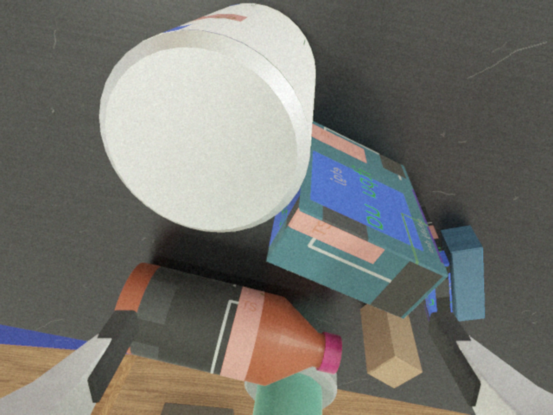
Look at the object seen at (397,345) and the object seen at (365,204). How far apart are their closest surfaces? 8.6 cm
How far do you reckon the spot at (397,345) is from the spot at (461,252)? 7.9 cm
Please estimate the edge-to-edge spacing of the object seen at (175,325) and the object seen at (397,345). 1.7 cm
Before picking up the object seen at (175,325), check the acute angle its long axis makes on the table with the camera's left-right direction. 13°
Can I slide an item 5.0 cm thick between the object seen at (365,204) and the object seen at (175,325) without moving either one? Yes
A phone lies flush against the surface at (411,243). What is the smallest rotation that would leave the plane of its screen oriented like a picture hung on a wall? 0°
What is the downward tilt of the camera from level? 57°
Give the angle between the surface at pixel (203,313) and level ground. 63°
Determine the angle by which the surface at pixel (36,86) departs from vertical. 90°
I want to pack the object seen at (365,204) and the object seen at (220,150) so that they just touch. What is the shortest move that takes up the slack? 0.5 cm
